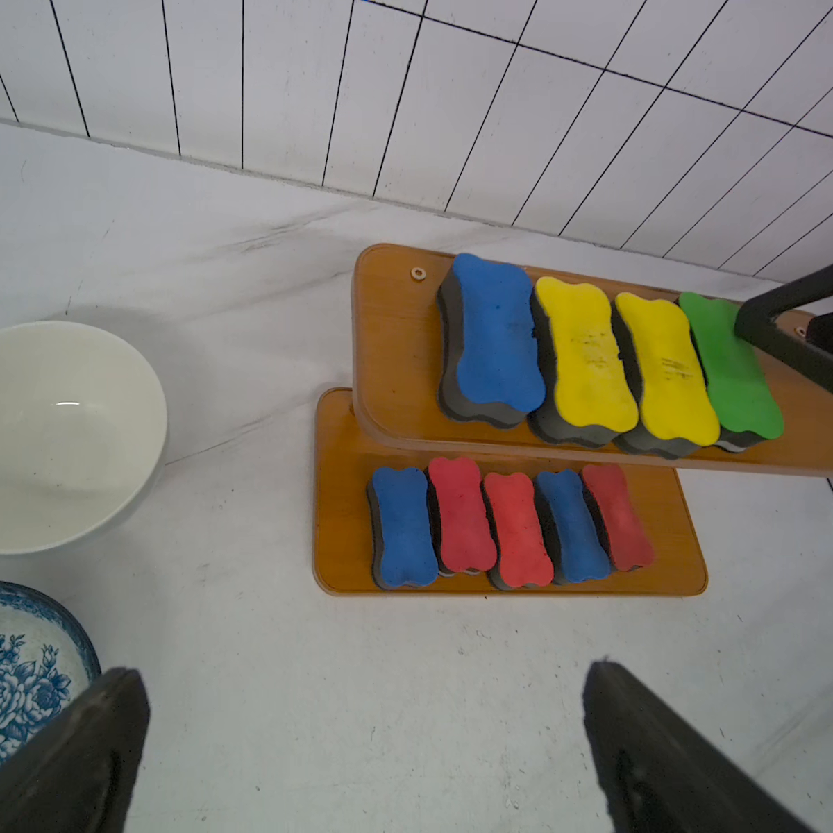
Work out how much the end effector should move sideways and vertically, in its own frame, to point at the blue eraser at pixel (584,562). 15.0cm to the right, 12.4cm down
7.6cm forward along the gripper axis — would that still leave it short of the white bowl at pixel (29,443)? yes
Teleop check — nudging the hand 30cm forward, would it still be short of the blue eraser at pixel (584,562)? no
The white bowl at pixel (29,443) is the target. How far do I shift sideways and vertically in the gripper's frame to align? 19.4cm to the left, 5.2cm down
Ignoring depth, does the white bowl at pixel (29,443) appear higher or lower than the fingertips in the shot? higher
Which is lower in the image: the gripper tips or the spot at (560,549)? the gripper tips
